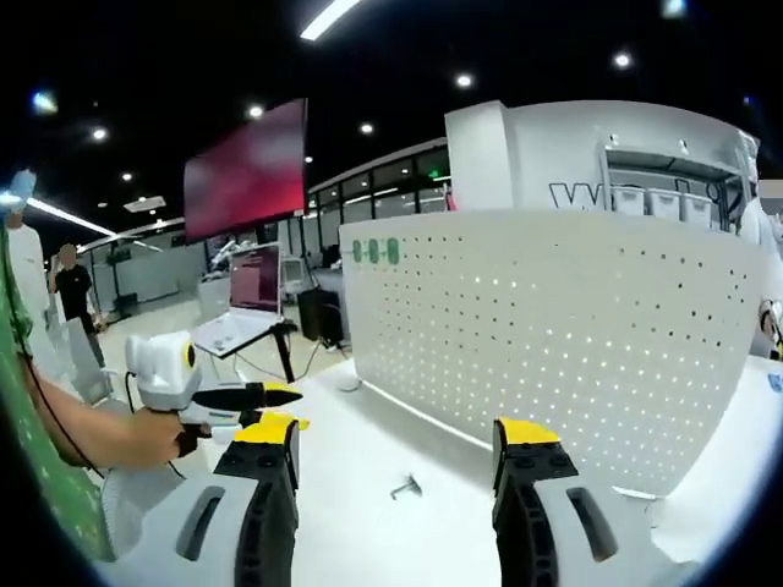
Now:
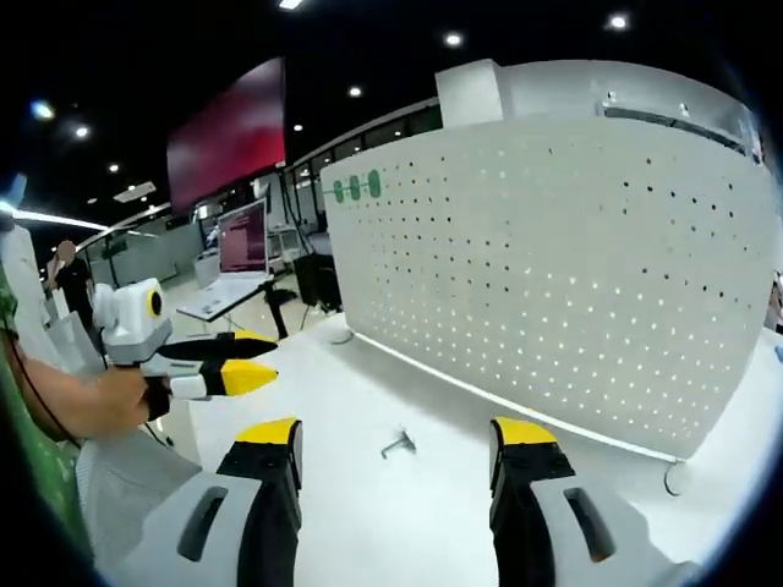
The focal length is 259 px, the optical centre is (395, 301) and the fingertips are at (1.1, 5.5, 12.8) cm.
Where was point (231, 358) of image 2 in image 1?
[261, 407]
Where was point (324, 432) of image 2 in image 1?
[337, 475]
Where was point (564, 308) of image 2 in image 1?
[561, 359]
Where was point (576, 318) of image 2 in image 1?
[572, 368]
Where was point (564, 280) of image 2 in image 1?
[562, 335]
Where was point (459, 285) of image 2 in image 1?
[466, 342]
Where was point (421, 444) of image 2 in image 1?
[427, 487]
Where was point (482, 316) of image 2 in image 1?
[486, 368]
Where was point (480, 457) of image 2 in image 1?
[483, 501]
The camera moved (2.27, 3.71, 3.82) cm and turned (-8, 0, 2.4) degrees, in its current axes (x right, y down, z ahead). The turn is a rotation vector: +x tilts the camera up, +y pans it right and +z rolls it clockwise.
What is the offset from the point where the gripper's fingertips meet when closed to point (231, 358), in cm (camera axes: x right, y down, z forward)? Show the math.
Match in image 1: (261, 407)
Lens distortion: too large to triangulate
Estimated depth ≈ 22.4 cm
Right of the camera ≈ -16.9 cm
Down from the camera ≈ 5.9 cm
From the fingertips = (right, down, depth) - fingertips = (-16.9, 5.9, 22.4) - (1.1, 5.5, 12.8) = (-18.0, 0.4, 9.6) cm
Between the fingers? no
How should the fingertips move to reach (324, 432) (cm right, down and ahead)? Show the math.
Match in image 1: (337, 475)
Lens distortion: large, but it mostly cancels out here
Without the rotation = (337, 475) rotated by (8, 0, -2.4) degrees = (348, 429)
Disparity in x = 348 - 324 = 24 px
Pixels from centre = 348 - 395 = -47 px
Depth = (focal length * move right - pixels from centre * move ahead) / disparity = (259 * 2.27 - (-47) * 3.82) / 24 = (587.93 - (-179.54)) / 24 = 767.47 / 24 = 32.0 cm
Right of the camera ≈ -9.9 cm
Down from the camera ≈ 18.3 cm
From the fingertips = (right, down, depth) - fingertips = (-9.9, 18.3, 32.0) - (1.1, 5.5, 12.8) = (-11.0, 12.8, 19.2) cm
Between the fingers? no
